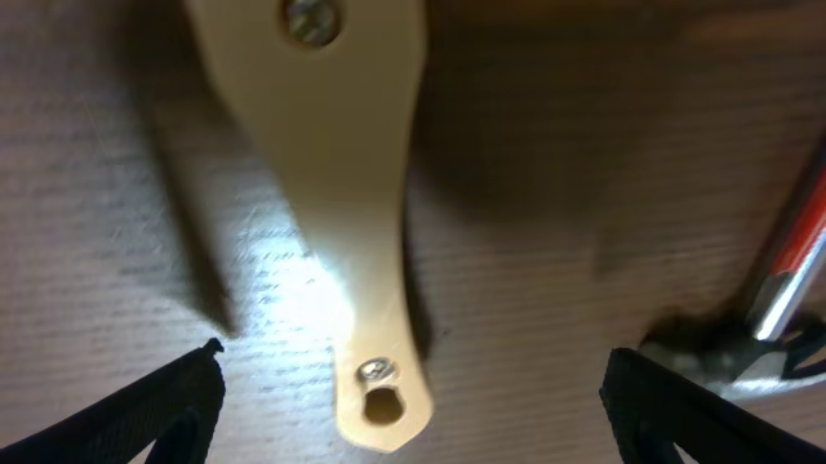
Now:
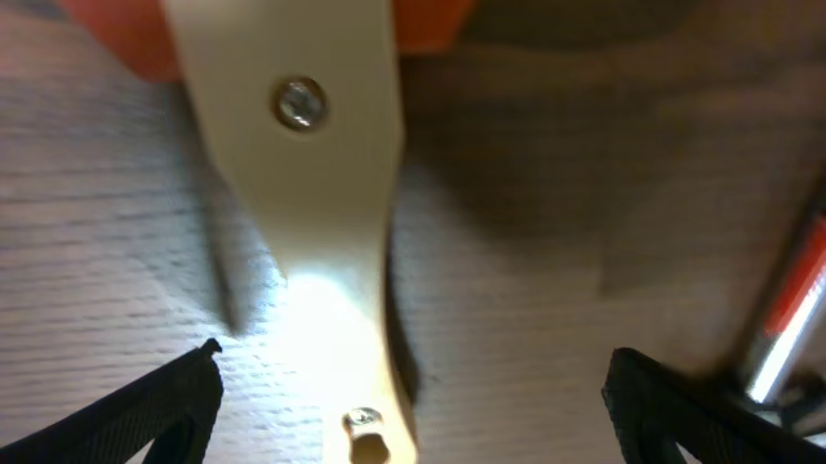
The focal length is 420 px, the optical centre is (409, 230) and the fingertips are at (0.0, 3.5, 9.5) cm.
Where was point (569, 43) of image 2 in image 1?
out of view
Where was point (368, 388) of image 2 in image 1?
[382, 337]
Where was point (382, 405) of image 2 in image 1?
[397, 355]
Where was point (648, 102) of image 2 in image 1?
[673, 26]
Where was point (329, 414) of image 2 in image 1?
[343, 370]
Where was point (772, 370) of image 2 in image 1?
[779, 310]
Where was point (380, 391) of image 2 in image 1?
[395, 340]
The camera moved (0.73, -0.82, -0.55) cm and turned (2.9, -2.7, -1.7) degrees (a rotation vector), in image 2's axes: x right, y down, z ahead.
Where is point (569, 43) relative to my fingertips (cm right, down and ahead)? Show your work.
Match in image 1: out of view, so can't triangulate
Depth ≈ 8.6 cm
Right of the camera = (x - centre x) × depth / focal length = (569 - 409) × 8.6 / 420 = 3.3 cm
Down from the camera = (y - centre y) × depth / focal length = (43 - 230) × 8.6 / 420 = -3.8 cm
Offset = (right, down, depth) - fingertips = (3.3, -3.8, 8.6) - (0.0, 3.5, 9.5) = (3.3, -7.3, -0.9) cm
Between the fingers? no
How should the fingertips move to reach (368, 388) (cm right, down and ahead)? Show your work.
Match in image 1: (382, 337)
Lens distortion: small
With the camera's turn undone = (382, 337) rotated by (-2.9, 2.7, 1.7) degrees = (398, 359)
Shift in x = 398 - 368 = 30 px
Pixels from centre = 398 - 409 = -11 px
Depth = (focal length × move right - pixels from centre × move ahead) / shift = (420 × 0.73 - (-11) × (-0.55)) / 30 = (306.6 - 6.05) / 30 = 300.55 / 30 = 10.0 cm
Right of the camera = (x - centre x) × depth / focal length = (368 - 409) × 10.0 / 420 = -1.0 cm
Down from the camera = (y - centre y) × depth / focal length = (388 - 230) × 10.0 / 420 = 3.8 cm
Offset = (right, down, depth) - fingertips = (-1.0, 3.8, 10.0) - (0.0, 3.5, 9.5) = (-1.0, 0.3, 0.5) cm
Between the fingers? yes
